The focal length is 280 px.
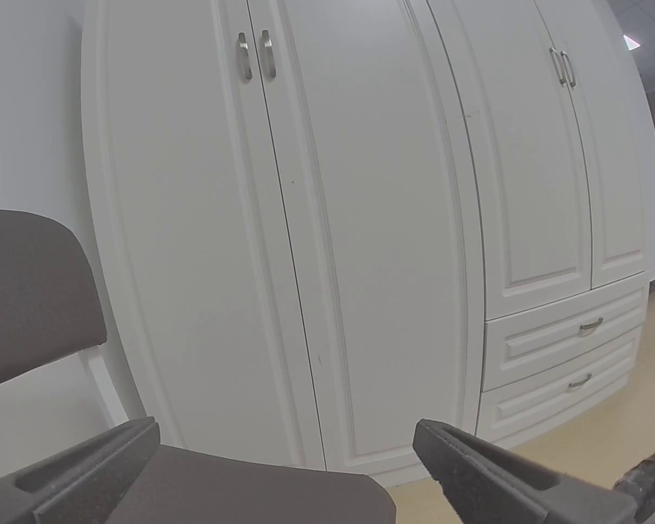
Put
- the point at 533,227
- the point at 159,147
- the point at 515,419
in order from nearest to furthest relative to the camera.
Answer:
the point at 159,147 → the point at 533,227 → the point at 515,419

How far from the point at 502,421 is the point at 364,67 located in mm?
912

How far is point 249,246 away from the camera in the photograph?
0.508 meters

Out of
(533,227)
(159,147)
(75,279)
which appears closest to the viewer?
(75,279)

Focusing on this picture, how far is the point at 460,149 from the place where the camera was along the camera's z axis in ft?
1.802

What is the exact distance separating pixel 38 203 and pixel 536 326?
4.246 ft

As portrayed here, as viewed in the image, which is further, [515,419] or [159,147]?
[515,419]

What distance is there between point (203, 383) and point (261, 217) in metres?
0.362

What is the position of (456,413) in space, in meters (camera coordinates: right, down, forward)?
(0.327, 0.360, 0.614)

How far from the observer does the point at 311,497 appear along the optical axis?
221 millimetres

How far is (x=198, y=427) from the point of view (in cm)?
52.8

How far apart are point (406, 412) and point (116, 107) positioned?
91.6cm

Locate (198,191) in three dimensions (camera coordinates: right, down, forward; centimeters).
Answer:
(-23.6, -13.5, 48.5)

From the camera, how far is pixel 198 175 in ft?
1.583

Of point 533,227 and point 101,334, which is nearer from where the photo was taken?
point 101,334

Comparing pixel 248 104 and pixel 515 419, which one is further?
pixel 515 419

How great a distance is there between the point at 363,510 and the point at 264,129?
574 millimetres

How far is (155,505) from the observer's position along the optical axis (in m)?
0.194

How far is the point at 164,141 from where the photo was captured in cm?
46.6

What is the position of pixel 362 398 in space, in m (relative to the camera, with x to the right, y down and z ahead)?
(0.082, 0.294, 0.573)

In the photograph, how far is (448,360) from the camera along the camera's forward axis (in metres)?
0.593

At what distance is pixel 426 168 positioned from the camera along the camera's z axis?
21.37 inches

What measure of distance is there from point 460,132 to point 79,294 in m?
0.727
